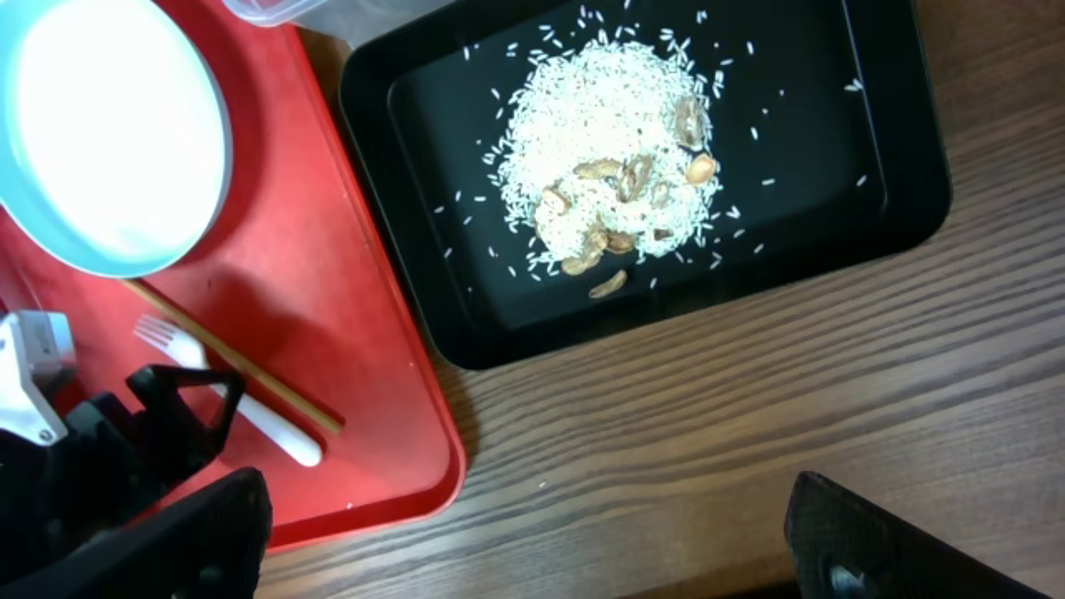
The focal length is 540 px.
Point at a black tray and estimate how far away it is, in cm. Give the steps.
Pixel: (901, 167)
Edge pixels: (377, 211), (924, 59)
Apparent size = √((924 − 377)² + (211 − 59)²) = 568 px
Actual size ≈ 27.6 cm
Distance from the camera = focal length × actual size ÷ apparent size = 540 × 27.6 ÷ 568 = 26.2 cm
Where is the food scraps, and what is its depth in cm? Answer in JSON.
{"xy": [614, 158], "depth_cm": 30.1}
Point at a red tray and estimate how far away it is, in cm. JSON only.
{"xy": [360, 348], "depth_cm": 36.1}
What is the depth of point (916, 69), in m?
0.244
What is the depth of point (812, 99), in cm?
28.1
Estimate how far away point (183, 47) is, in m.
0.308
